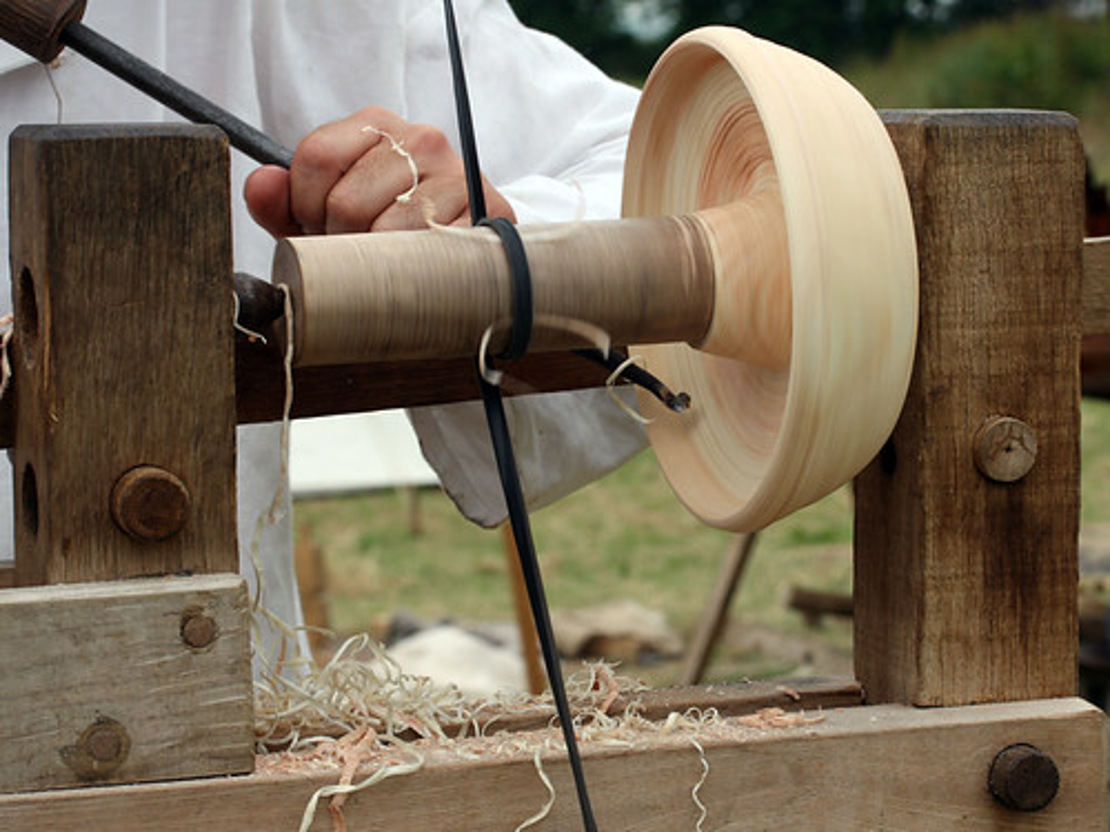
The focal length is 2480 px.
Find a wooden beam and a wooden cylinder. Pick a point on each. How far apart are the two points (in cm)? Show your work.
Wooden beam: pixel (980, 369), depth ≈ 101.1 cm
Wooden cylinder: pixel (567, 280), depth ≈ 94.2 cm
Offset in the image plane ≈ 17.2 cm
Depth offset = 101.1 − 94.2 = 6.9 cm
Straight-line distance = √(offset in the image plane² + depth offset²) = √(17.2² + 6.9²) = 18.5 cm
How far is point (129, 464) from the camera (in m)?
0.927
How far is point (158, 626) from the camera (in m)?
0.912
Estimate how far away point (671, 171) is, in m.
1.052
